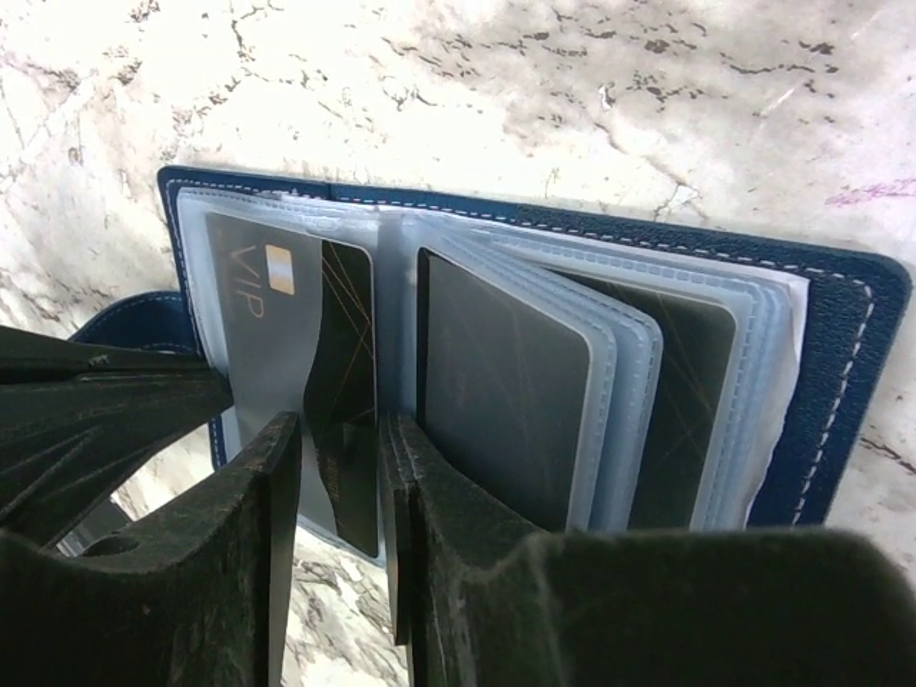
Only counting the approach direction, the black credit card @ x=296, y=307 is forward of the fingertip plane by 2cm.
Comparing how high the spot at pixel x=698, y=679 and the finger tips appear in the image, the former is lower.
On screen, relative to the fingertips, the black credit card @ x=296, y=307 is higher.
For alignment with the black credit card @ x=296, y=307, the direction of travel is left.
